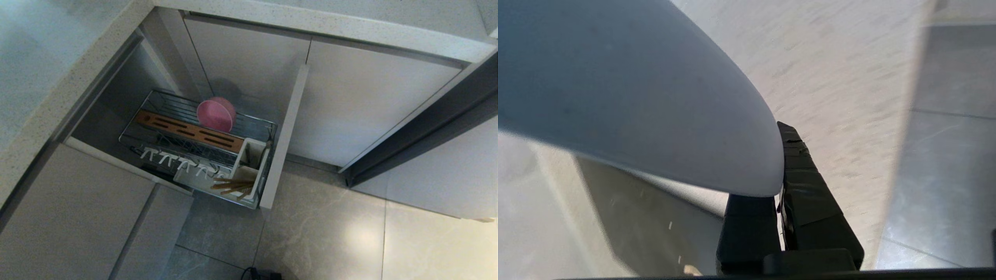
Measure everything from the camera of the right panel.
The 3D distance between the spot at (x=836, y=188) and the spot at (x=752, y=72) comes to one hundred one millimetres.
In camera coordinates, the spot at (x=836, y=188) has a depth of one hundred seventy-seven millimetres.
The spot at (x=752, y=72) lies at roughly one hundred eighty-two millimetres from the camera.
